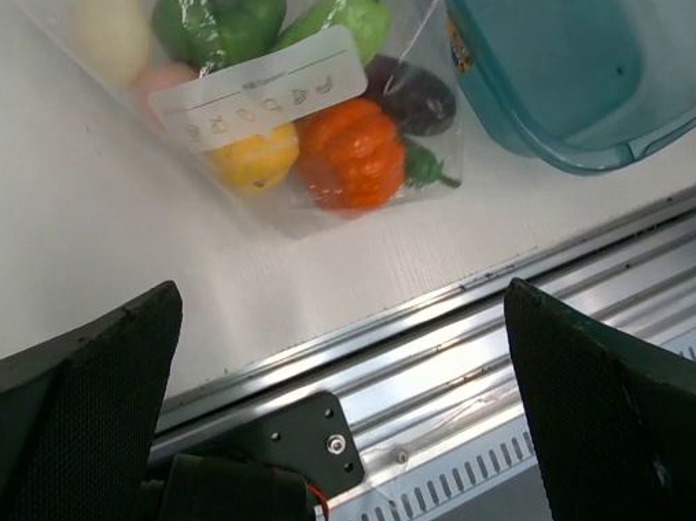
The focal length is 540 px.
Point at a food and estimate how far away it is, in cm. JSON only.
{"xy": [350, 163], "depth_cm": 32.1}
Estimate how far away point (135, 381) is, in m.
0.117
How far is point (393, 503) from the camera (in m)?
0.390
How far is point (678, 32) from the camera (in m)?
0.464
